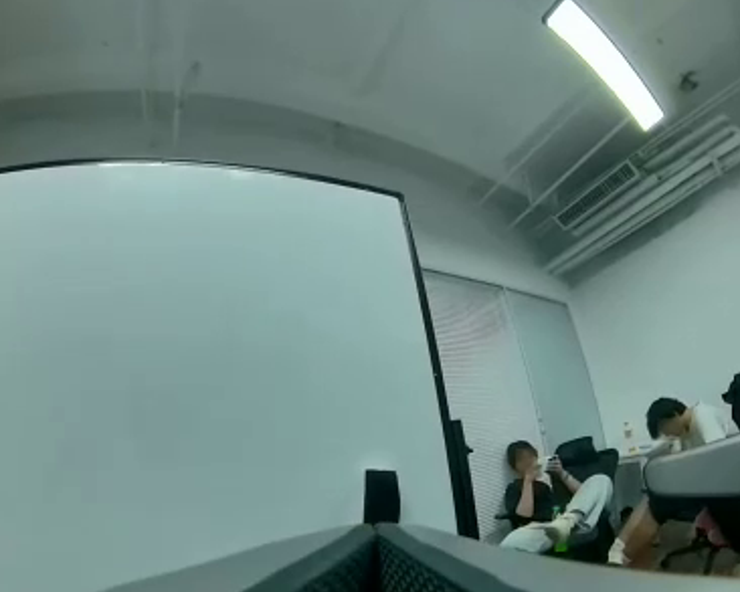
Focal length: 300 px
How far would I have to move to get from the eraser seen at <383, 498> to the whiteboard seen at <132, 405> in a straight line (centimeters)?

38.3 cm

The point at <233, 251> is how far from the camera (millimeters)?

528 mm

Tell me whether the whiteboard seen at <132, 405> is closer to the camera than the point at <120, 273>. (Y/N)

Y

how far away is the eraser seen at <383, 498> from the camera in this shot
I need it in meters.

0.366 m

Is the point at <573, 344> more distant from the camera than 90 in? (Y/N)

Y

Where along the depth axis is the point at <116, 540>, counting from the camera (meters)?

0.239 m

